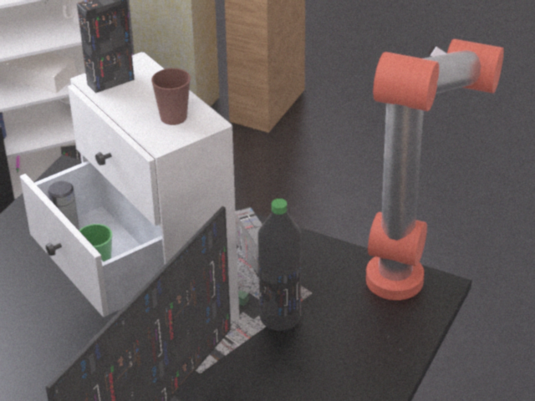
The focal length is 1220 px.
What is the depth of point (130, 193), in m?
2.360
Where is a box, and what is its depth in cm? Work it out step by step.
Pixel: (105, 43)
Opposite edges: (82, 47), (130, 42)
Apparent span = sqrt((130 - 82)**2 + (47 - 42)**2) = 48 px
Physical span ~ 9.4 cm
Distance = focal length * physical span / apparent span = 1220 * 9.4 / 48 = 238.9 cm
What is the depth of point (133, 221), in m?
2.512
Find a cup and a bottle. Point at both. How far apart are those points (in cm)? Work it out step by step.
Cup: pixel (171, 94), depth ~ 224.3 cm
Bottle: pixel (279, 269), depth ~ 246.6 cm
Difference across the image ~ 39.0 cm
Depth difference = 246.6 - 224.3 = 22.3 cm
Straight-line distance = sqrt(difference across the image**2 + depth difference**2) = sqrt(39.0**2 + 22.3**2) = 44.9 cm
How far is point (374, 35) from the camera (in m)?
5.275
